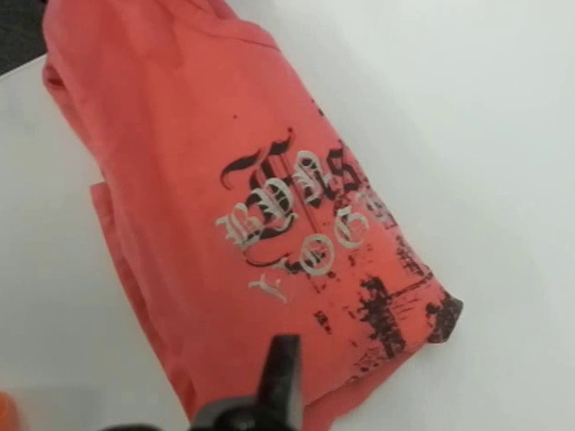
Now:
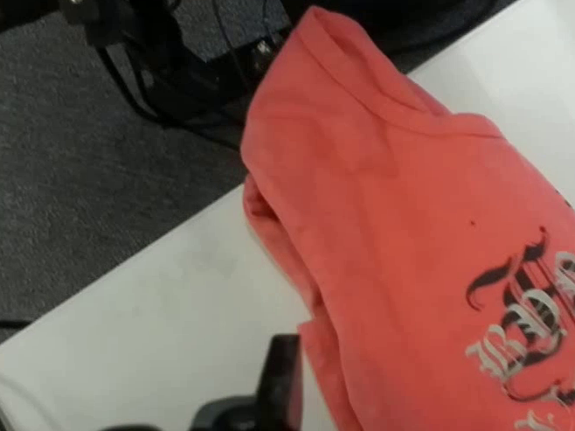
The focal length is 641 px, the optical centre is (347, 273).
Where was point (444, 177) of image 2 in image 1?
[216, 73]
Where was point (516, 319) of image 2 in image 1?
[258, 200]
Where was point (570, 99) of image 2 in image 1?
[343, 22]
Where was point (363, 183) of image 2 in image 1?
[148, 68]
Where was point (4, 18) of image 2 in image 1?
out of view
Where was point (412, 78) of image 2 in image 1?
out of view
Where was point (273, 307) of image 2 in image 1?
[70, 168]
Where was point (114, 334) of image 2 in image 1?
out of view
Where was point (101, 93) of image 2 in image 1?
out of view
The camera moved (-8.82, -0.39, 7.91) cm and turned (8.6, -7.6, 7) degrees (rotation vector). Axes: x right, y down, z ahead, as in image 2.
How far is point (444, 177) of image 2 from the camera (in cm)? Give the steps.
Match in image 1: (216, 73)
Lens distortion: small
With the camera's turn undone = (216, 73) rotated by (-8.6, 7.6, -7) degrees = (289, 189)
Disparity in x = 289 - 444 = -155 px
Pixels from centre = 289 - 347 = -58 px
Depth = (focal length * move right - pixels from centre * move ahead) / disparity = (641 * (-8.82) - (-58) * 7.91) / (-155) = (-5653.62 - (-458.78)) / (-155) = -5194.84 / (-155) = 33.5 cm
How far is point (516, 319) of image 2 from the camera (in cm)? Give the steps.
Match in image 1: (258, 200)
Lens distortion: small
With the camera's turn undone = (258, 200) rotated by (-8.6, 7.6, -7) degrees = (342, 303)
Disparity in x = 342 - 516 = -174 px
Pixels from centre = 342 - 347 = -5 px
Depth = (focal length * move right - pixels from centre * move ahead) / disparity = (641 * (-8.82) - (-5) * 7.91) / (-174) = (-5653.62 - (-39.55)) / (-174) = -5614.07 / (-174) = 32.3 cm
